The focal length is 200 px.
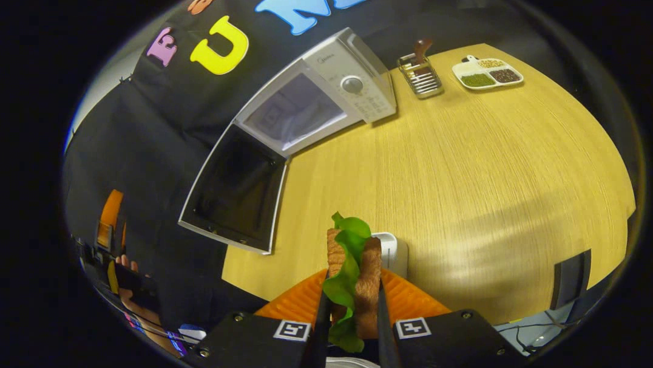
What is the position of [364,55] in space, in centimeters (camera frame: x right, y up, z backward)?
(6.8, 30.8, -32.2)

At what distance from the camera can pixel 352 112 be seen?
414mm

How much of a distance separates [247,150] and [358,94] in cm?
32.1

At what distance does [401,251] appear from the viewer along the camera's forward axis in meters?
0.21

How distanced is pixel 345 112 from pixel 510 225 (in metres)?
0.42

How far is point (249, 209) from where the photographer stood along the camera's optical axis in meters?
0.43

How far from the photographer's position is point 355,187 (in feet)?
1.18

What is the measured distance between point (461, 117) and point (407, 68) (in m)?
0.16

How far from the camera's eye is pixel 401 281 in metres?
0.11

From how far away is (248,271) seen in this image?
46.1 centimetres

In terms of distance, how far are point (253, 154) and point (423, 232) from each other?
1.494ft

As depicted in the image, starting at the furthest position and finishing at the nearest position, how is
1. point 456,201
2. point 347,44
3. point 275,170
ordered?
point 275,170, point 347,44, point 456,201

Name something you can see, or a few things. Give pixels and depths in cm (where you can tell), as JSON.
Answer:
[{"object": "white microwave", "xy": [349, 79], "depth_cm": 32.2}, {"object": "small white plate", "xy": [391, 249], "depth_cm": 20.5}, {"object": "wire utensil rack", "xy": [420, 76]}]

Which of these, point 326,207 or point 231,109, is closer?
point 326,207

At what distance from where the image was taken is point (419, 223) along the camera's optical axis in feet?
0.79

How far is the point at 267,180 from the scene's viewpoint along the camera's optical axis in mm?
507

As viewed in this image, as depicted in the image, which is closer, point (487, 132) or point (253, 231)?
point (487, 132)

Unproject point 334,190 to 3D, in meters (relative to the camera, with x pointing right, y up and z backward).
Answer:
(0.015, -0.016, -0.392)
